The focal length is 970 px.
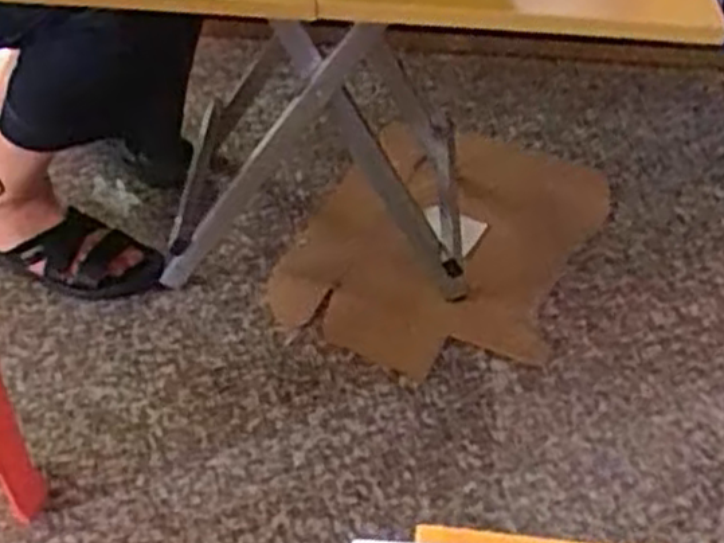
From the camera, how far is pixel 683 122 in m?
1.455

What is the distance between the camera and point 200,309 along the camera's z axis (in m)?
1.133

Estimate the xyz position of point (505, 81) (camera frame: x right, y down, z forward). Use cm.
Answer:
(21.8, -29.0, 149.4)

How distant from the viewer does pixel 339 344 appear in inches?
44.58

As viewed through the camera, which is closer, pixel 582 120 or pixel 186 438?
pixel 186 438

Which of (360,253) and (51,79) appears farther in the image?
(360,253)

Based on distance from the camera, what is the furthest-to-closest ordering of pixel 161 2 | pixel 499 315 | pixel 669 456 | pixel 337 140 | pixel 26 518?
pixel 337 140
pixel 499 315
pixel 669 456
pixel 26 518
pixel 161 2

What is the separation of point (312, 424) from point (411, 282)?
0.755 feet

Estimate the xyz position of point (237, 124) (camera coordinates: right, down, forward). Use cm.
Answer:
(-16.8, -19.8, 128.9)

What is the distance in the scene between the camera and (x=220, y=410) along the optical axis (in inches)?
41.23

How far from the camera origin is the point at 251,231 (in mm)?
1273

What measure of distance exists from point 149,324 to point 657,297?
0.603m

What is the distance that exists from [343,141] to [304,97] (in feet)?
1.231

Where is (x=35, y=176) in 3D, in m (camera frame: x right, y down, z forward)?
(-0.381, -0.110, 1.100)

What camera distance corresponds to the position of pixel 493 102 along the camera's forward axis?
1.490 metres

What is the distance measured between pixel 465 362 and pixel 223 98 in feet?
1.559

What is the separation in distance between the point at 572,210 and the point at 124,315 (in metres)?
0.588

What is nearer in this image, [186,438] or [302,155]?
[186,438]

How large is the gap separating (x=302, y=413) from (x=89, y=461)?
23.0 centimetres

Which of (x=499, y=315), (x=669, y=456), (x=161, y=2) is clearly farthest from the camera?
(x=499, y=315)

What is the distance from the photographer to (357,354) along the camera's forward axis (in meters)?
1.114

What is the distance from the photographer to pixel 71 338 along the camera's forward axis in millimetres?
1114

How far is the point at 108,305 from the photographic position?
1.139m
